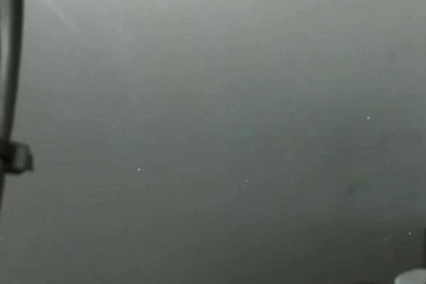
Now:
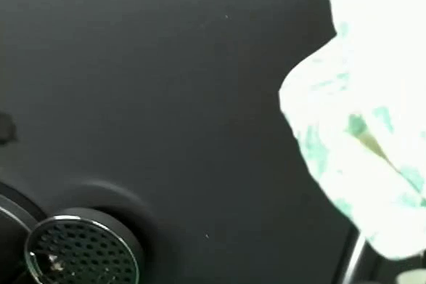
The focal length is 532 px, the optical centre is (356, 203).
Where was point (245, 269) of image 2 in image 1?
out of view
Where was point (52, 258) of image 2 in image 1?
out of view
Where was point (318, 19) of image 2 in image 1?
out of view
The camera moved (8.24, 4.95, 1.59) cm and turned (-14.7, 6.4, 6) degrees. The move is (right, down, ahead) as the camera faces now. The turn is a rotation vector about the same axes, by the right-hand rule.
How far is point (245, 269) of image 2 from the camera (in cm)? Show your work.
Same point in image 1: out of view, so can't triangulate
Depth by eye ≈ 46.6 cm
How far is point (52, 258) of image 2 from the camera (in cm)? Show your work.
Same point in image 1: out of view, so can't triangulate
Depth by eye ≈ 42.8 cm
